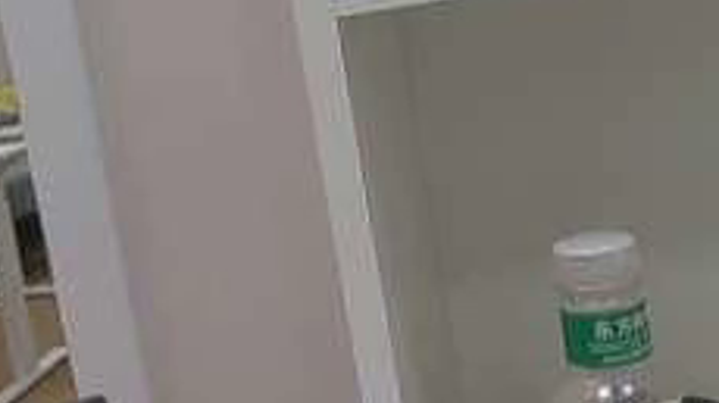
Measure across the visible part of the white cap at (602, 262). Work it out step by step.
Real span ≈ 4.0 cm
Edges: (554, 262), (639, 262)
Span in the image = 639 - 554 = 85 px
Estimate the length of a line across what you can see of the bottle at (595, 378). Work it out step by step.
Real span ≈ 4.1 cm
Edges: (561, 378), (648, 378)
Span in the image = 648 - 561 = 87 px
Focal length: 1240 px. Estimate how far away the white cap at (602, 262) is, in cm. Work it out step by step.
Distance = focal length × real span / span in the image = 1240 × 4.0 / 85 = 58.4 cm
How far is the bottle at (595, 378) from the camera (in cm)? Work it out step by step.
Distance = focal length × real span / span in the image = 1240 × 4.1 / 87 = 58.4 cm
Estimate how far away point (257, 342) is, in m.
0.831
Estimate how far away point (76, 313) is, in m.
0.844
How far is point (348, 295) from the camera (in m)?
0.558
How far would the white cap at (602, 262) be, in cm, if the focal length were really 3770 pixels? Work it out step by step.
Distance = focal length × real span / span in the image = 3770 × 4.0 / 85 = 177.4 cm
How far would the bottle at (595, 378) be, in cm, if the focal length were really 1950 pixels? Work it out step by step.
Distance = focal length × real span / span in the image = 1950 × 4.1 / 87 = 91.9 cm
